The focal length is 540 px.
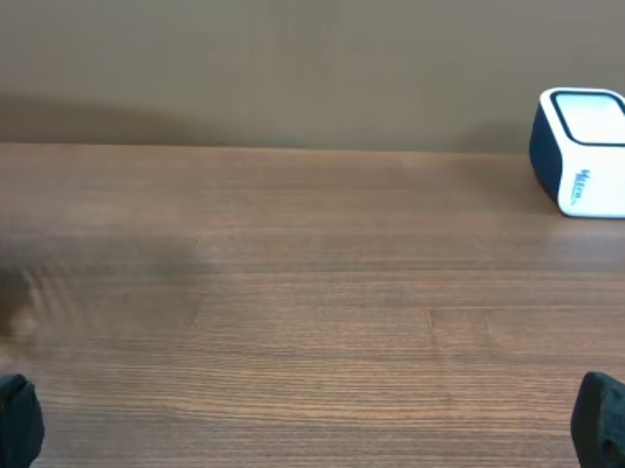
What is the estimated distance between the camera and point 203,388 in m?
0.319

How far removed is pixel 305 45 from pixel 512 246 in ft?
0.991

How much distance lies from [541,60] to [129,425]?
53.4 centimetres

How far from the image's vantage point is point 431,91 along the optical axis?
595 millimetres

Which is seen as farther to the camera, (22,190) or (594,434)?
(22,190)

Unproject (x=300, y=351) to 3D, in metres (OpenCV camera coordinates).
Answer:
(-0.007, 0.075, 0.345)

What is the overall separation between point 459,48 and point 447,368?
37.4 cm

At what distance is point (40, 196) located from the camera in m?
0.511

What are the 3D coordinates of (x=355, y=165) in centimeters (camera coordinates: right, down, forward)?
(4.7, -7.5, 58.5)

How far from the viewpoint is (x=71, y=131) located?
63.2 centimetres

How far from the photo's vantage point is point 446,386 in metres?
0.324

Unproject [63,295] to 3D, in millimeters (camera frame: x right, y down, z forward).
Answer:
(-180, 44, 386)

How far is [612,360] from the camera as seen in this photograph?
0.344 meters

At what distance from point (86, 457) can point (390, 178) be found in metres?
0.384

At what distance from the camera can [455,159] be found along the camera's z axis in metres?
0.602

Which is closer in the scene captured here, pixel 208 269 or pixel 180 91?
pixel 208 269

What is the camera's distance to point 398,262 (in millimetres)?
431

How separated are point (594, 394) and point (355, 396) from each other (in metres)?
0.237

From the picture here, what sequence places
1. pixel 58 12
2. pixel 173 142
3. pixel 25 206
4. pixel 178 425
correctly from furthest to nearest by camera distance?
pixel 173 142 > pixel 58 12 > pixel 25 206 > pixel 178 425

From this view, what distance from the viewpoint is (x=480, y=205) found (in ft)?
1.685

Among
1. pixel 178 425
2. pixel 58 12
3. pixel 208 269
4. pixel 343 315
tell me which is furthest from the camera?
pixel 58 12

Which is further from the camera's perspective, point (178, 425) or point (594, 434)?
point (178, 425)

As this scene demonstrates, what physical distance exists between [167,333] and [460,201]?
30.6cm
